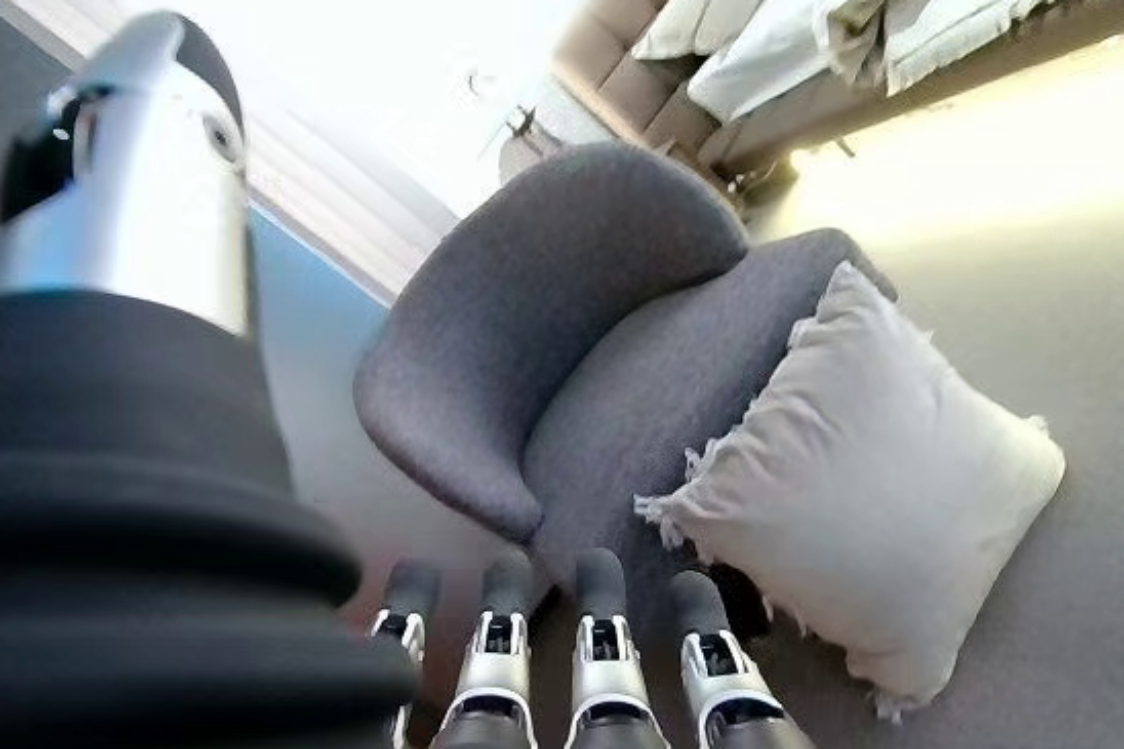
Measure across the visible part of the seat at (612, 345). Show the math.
Real size ≈ 65.2 cm
Endpoints: (491, 526), (713, 196)
Size in the image = √((713 − 491)² + (526 − 196)²) = 398 px
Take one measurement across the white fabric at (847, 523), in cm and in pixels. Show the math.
Real size ≈ 35.4 cm
Endpoints: (779, 606), (965, 382)
Size in the image = √((965 − 779)² + (606 − 382)²) = 291 px
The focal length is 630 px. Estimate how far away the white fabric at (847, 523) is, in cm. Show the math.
Distance = focal length × real size / size in the image = 630 × 35.4 / 291 = 76.6 cm
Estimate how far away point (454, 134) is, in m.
2.276
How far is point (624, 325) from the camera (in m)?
1.320
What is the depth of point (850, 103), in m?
1.600
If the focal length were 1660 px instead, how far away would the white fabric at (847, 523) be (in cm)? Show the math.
Distance = focal length × real size / size in the image = 1660 × 35.4 / 291 = 201.9 cm
